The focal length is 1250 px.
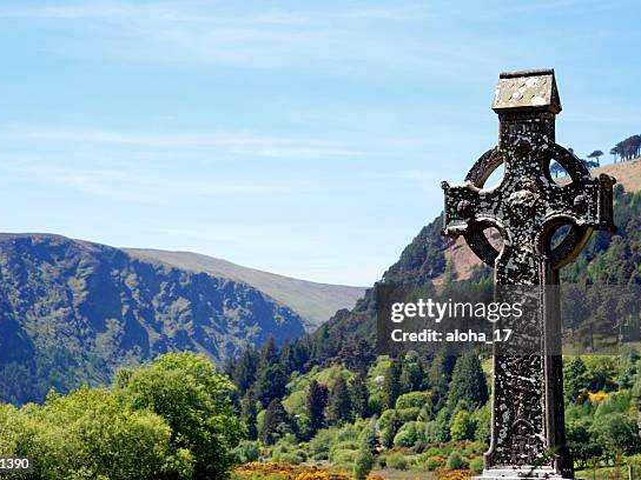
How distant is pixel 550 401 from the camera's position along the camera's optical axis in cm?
1582

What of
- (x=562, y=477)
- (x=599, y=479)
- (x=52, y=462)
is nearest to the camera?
(x=562, y=477)

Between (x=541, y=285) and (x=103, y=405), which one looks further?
(x=103, y=405)

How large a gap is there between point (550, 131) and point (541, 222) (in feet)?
3.91

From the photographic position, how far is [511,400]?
1614cm

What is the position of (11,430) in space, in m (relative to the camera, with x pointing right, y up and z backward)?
(-11.47, -7.06, -46.33)

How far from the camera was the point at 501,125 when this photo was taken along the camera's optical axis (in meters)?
16.2

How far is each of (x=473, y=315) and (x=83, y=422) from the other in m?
36.6

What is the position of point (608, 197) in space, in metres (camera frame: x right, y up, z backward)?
(3.67, 0.55, -15.99)

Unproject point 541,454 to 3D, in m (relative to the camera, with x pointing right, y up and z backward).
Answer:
(2.77, -2.69, -15.70)

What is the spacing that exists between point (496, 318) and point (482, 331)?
0.83 m

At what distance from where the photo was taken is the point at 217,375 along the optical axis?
239ft

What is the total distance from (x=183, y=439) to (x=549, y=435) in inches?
1849

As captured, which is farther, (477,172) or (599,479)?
(599,479)

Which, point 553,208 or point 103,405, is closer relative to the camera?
point 553,208

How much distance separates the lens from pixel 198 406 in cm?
6477

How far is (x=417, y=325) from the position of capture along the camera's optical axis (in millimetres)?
18619

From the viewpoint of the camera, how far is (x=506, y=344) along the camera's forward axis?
16.2 m

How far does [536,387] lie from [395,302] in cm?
289

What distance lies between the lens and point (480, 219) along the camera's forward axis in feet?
54.1

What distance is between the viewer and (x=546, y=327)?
1595cm

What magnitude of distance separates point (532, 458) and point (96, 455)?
124ft

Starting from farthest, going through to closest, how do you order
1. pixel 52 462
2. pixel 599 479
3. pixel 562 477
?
pixel 599 479
pixel 52 462
pixel 562 477
